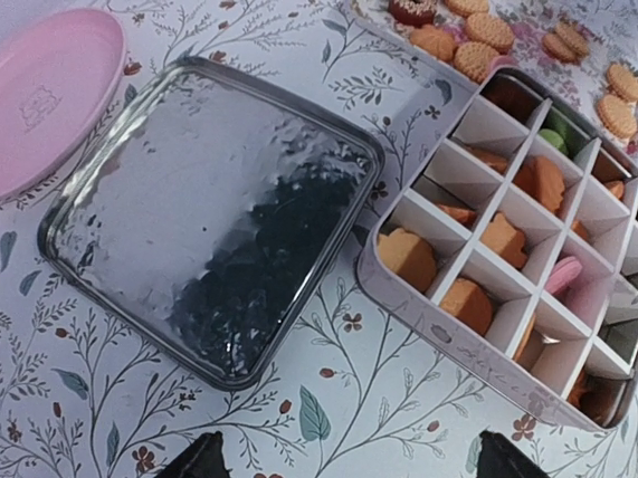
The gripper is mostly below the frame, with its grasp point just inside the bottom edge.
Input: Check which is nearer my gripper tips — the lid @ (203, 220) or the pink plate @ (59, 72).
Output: The lid
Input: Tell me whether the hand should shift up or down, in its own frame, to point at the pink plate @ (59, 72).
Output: Up
